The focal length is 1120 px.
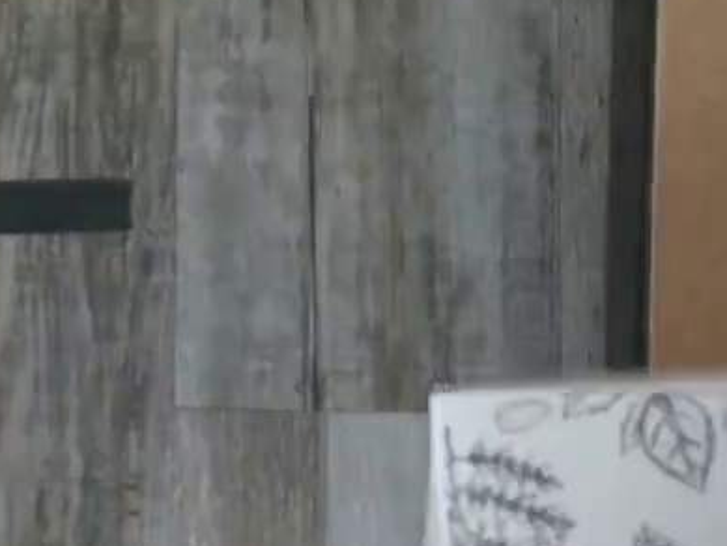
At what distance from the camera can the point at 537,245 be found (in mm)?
394

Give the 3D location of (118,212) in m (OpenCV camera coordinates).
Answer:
(-0.086, -0.021, 0.402)

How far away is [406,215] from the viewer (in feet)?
1.303

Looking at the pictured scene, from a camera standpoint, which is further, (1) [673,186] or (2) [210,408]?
(2) [210,408]

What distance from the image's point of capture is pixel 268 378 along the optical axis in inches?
15.48

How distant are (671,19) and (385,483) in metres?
0.177

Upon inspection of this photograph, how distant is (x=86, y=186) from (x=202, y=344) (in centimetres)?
6.9

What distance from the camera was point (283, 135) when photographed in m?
0.402

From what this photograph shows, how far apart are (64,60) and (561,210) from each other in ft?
0.598

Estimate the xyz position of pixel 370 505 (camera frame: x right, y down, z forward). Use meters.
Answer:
(0.002, 0.081, 0.387)

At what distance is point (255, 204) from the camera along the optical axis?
0.400 meters

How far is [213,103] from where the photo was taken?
1.327ft

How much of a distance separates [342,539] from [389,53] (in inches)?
6.73

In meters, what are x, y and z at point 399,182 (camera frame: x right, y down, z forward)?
(0.013, -0.032, 0.398)

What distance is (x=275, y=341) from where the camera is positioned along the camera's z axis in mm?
394

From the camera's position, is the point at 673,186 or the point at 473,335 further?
the point at 473,335

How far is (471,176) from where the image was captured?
1.304 ft

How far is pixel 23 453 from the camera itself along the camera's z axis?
0.396 m

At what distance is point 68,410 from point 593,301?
0.614 ft

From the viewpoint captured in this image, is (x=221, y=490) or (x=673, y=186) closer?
(x=673, y=186)

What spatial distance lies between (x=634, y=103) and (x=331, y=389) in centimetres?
14.5
